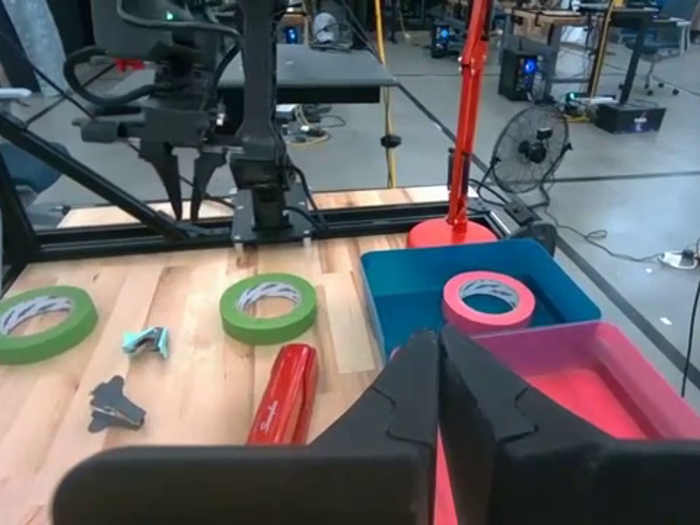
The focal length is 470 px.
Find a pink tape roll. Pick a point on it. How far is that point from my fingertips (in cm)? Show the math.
Where the fingertips would meet: at (438, 346), depth ≈ 10.9 cm
Pink tape roll: at (473, 283), depth ≈ 64.7 cm
Ahead = object depth - fingertip depth = 64.7 - 10.9 = 53.8 cm
Right of the fingertips ≈ 9.9 cm
Down from the fingertips ≈ 0.6 cm
Distance = sqrt(ahead^2 + right^2 + down^2) = sqrt(53.8^2 + 9.9^2 + 0.6^2) = 54.7 cm
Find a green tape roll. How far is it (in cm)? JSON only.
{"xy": [9, 349], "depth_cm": 51.7}
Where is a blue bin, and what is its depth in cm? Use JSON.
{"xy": [407, 274], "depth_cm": 65.2}
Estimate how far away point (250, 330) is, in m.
0.557
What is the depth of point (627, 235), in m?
2.553
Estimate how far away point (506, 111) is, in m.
4.401
